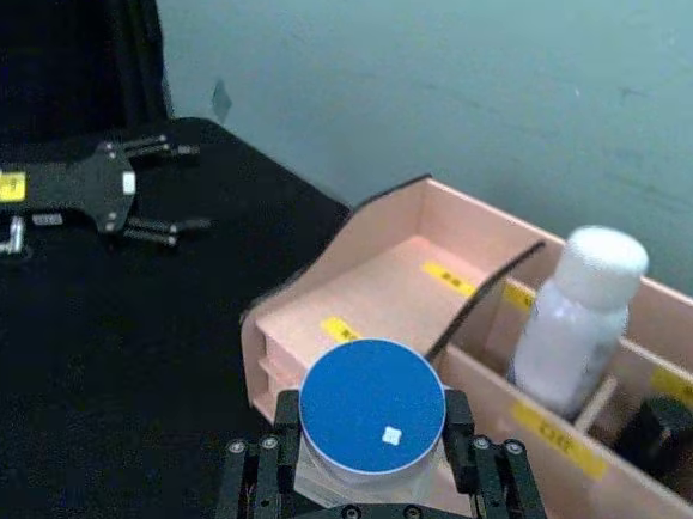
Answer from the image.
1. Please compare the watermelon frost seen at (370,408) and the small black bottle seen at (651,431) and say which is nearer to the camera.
The watermelon frost is closer to the camera.
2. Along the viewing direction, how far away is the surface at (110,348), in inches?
Around 15.8in.
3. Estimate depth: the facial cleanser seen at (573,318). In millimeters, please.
223mm or so.
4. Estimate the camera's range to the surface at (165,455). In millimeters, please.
Its depth is about 325mm.
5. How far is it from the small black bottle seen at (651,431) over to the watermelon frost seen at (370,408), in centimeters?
They're about 16.5cm apart.
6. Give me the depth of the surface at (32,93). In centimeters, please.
Somewhere near 81.7cm.
